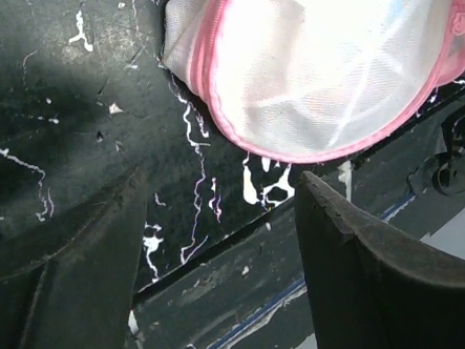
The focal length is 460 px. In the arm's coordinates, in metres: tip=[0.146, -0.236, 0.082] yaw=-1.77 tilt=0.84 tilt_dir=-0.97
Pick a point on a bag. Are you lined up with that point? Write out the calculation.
Bag: at (321, 26)
Where the gripper would land, going straight down: (126, 126)
Offset right in the image ~ 0.074 m
Offset up in the image ~ 0.042 m
Image right, in the arm's axes = (cos(yaw), sin(yaw)) = (cos(-1.77), sin(-1.77)) = (-0.198, -0.980)
Image up, in the arm's axes = (-sin(yaw), cos(yaw)) = (0.980, -0.198)
Move = offset right * image right + offset up * image up = 0.074 * (-0.198, -0.980) + 0.042 * (0.980, -0.198) = (0.027, -0.081) m
Goal = tip + move = (0.146, -0.236) + (0.027, -0.081) = (0.173, -0.317) m
Length of the move = sqrt(0.027**2 + (-0.081)**2) = 0.085 m
Lined up (within 0.02 m)? 0.085 >= 0.02, so no
